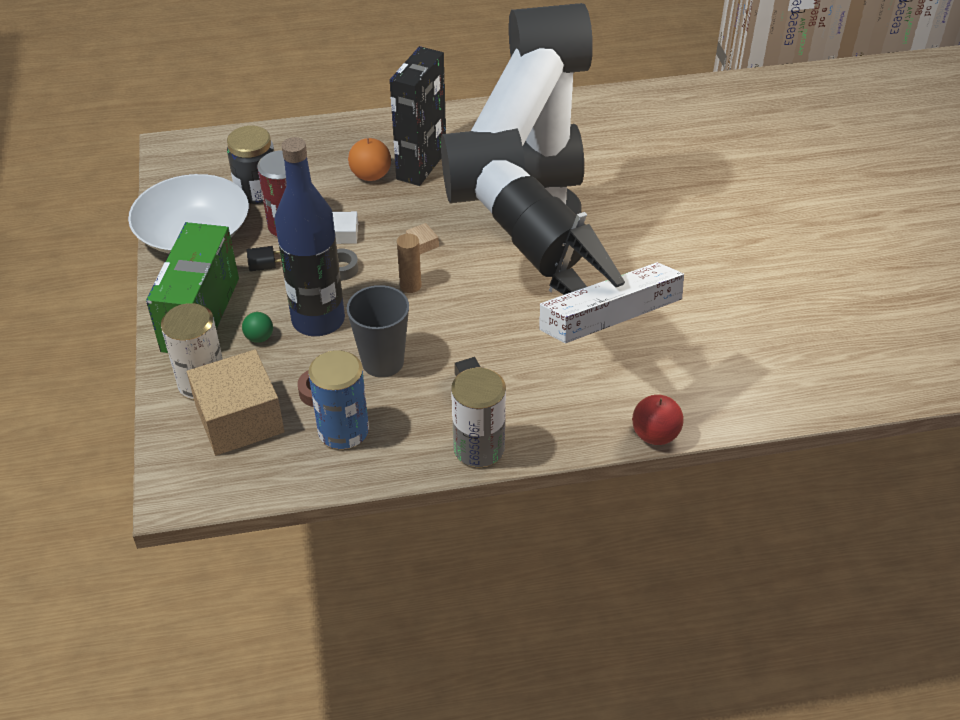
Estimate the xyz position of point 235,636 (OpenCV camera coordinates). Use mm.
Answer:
(-430, 486, 2131)

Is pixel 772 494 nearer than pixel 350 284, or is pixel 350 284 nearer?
pixel 350 284

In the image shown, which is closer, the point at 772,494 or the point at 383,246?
the point at 383,246

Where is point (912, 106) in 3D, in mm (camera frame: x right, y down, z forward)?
(737, -432, 2065)

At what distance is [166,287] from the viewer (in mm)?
1615

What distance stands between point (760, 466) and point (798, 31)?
0.853m

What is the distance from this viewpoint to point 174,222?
6.089 ft

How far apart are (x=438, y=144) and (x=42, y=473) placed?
3.516ft

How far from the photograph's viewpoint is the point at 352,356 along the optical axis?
1.498 m

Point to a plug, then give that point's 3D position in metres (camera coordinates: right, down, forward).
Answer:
(262, 258), at (-0.318, -0.148, 1.772)

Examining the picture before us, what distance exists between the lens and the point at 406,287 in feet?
5.727

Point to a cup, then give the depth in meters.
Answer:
(379,342), 1.577 meters

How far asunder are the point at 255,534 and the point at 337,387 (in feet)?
2.958

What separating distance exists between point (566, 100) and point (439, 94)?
281 mm

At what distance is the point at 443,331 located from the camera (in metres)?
1.699

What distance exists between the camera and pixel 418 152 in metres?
1.873

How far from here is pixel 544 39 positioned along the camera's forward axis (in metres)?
1.587

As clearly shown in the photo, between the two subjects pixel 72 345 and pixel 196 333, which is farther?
pixel 72 345

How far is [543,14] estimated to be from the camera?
159.5cm
